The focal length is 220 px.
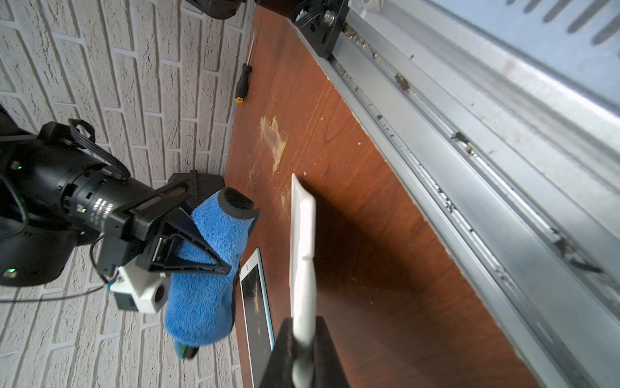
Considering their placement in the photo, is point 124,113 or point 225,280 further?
point 124,113

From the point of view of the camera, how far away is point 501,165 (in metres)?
0.118

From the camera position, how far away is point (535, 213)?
0.107m

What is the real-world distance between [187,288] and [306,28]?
32.0cm

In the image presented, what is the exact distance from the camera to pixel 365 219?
0.669 feet

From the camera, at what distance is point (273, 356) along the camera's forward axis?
0.070 metres

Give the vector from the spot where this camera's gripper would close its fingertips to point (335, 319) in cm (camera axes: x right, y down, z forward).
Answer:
(3.5, 7.6, 15.1)

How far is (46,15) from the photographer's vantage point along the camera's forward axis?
0.397 metres

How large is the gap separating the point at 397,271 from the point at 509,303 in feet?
0.227

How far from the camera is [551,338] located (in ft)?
0.338

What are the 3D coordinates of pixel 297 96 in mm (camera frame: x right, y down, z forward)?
(-11, -140, 313)

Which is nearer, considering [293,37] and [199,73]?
[293,37]

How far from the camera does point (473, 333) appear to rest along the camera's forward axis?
13.0 centimetres

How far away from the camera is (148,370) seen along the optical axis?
1.870 ft

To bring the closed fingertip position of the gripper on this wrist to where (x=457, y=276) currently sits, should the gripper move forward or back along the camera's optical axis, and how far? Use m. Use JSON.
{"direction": "forward", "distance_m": 0.042}

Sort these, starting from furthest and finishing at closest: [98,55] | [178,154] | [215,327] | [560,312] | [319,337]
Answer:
[178,154] → [98,55] → [215,327] → [560,312] → [319,337]

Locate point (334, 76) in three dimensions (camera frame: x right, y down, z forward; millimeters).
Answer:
(32, -127, 239)

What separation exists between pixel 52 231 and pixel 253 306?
1.224ft

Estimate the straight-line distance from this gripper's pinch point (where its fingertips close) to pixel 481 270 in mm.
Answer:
109

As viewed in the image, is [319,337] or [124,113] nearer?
[319,337]

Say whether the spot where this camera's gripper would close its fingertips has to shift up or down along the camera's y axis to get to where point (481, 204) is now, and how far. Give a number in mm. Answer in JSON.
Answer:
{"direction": "up", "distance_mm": 48}

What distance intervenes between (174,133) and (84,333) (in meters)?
0.541

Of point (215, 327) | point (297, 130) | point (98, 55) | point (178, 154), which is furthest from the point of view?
point (178, 154)

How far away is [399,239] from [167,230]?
0.720ft

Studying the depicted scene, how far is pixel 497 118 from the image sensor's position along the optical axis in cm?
11.9

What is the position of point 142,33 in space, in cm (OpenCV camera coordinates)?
(-34.2, -32.9, 45.9)
